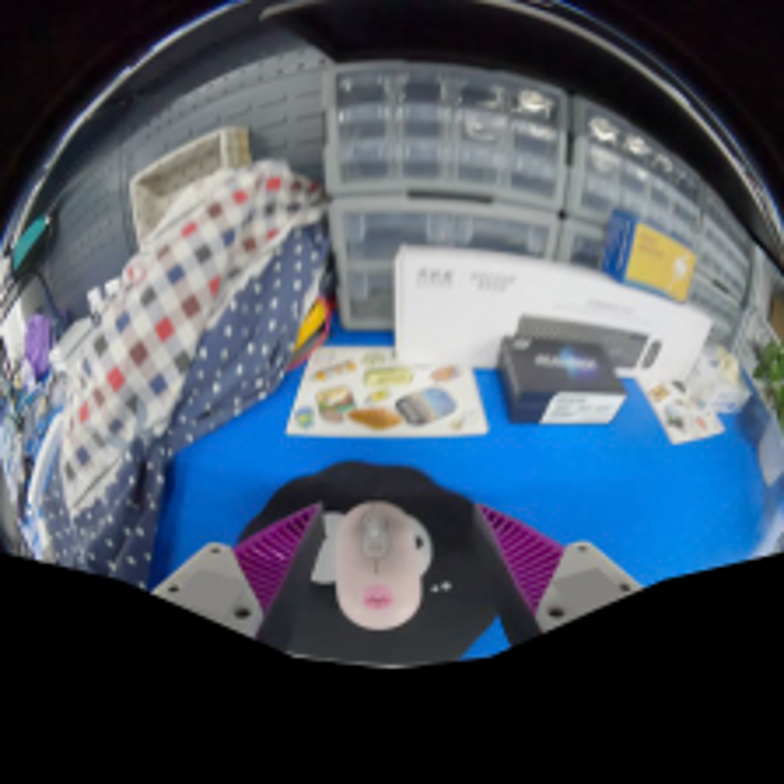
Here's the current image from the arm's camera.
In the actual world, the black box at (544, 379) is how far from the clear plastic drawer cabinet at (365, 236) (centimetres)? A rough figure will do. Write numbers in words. Twenty-six centimetres.
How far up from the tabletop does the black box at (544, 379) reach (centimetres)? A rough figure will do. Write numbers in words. Five centimetres.
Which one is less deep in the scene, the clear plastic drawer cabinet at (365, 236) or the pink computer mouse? The pink computer mouse.
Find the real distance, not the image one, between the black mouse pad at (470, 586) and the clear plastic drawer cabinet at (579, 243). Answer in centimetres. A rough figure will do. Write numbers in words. Forty centimetres.
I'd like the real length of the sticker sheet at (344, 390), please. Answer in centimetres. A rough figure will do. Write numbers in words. Twenty-one centimetres.
